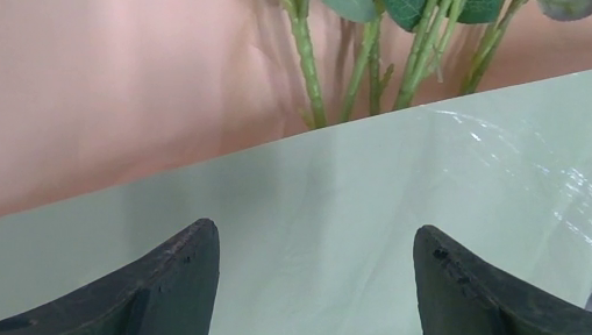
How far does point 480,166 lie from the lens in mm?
207

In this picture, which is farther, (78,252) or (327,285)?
(327,285)

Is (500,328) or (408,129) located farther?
(408,129)

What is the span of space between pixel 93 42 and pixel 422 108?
130 mm

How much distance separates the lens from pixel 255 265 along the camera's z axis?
0.194 meters

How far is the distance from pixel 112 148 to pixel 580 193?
0.201 meters

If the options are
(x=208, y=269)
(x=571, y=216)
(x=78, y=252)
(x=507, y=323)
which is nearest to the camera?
(x=507, y=323)

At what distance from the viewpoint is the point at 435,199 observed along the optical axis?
0.680ft

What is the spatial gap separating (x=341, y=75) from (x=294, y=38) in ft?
0.120

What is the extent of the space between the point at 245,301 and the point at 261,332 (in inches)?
0.59

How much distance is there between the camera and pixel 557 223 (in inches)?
8.65

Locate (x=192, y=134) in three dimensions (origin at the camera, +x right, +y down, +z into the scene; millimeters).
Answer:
(-43, -14, 214)

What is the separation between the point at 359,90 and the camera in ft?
0.775

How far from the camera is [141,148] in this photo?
0.207 metres

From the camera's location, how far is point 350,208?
20.0 centimetres

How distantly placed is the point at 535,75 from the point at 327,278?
6.76 inches

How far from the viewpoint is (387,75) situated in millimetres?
232

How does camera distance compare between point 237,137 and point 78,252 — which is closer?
point 78,252

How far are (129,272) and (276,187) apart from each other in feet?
0.311

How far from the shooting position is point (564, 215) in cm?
21.9

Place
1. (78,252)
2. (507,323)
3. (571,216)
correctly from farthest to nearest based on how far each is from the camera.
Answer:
(571,216)
(78,252)
(507,323)

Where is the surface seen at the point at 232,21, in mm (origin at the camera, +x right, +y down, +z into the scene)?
(-27, -61, 214)

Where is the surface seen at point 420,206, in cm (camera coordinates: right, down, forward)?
(5.2, 1.6, 20.7)
